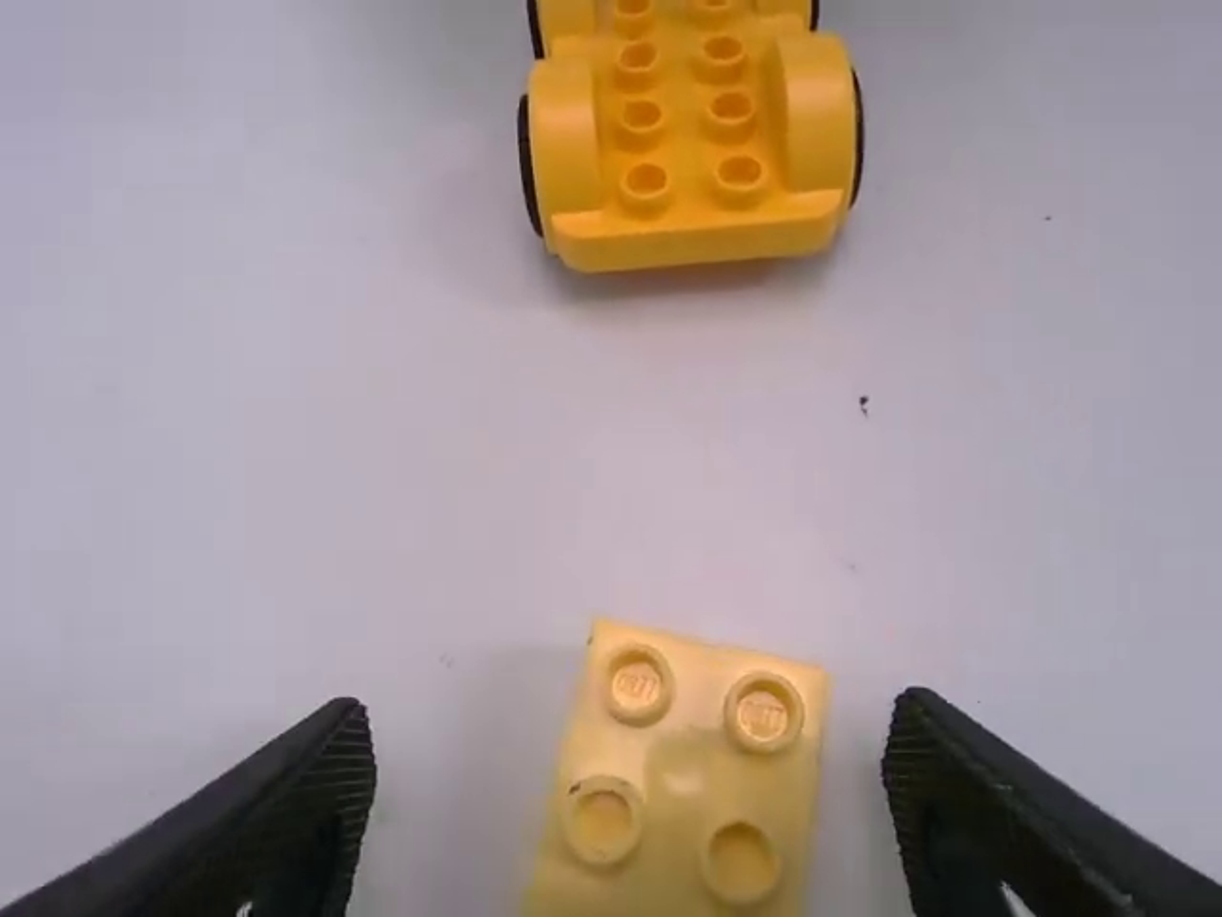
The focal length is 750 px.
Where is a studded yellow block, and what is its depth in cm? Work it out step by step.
Position in the image: (680, 810)
Edge pixels: (559, 767), (811, 819)
Apparent span = sqrt((811 - 559)^2 + (819 - 767)^2) = 257 px
Physical span ≈ 3.2 cm
Depth = focal length * physical span / apparent span = 750 * 3.2 / 257 = 9.3 cm
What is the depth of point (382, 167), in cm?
16.8
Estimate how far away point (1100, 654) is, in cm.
11.3
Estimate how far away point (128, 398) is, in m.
0.15
